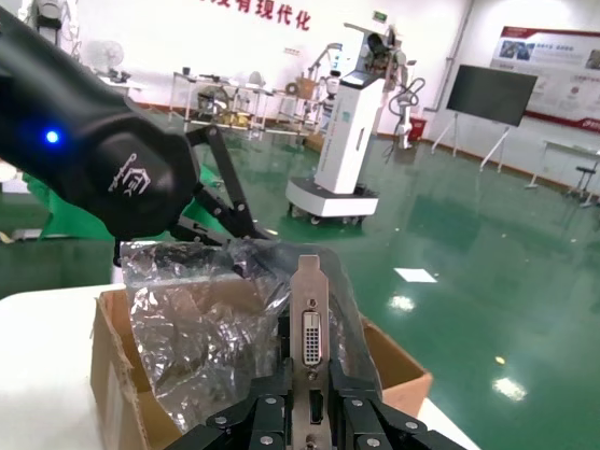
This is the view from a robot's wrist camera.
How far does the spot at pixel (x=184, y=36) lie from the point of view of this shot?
5.44 m.
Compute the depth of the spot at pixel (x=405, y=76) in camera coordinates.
3.10 m.
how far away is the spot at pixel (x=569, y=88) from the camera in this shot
5.61 m.
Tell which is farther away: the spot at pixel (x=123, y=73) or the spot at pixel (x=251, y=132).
The spot at pixel (x=251, y=132).
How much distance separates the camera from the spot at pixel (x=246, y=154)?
4.93 m.
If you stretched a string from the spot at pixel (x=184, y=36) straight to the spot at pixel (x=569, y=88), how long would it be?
5.14 m.
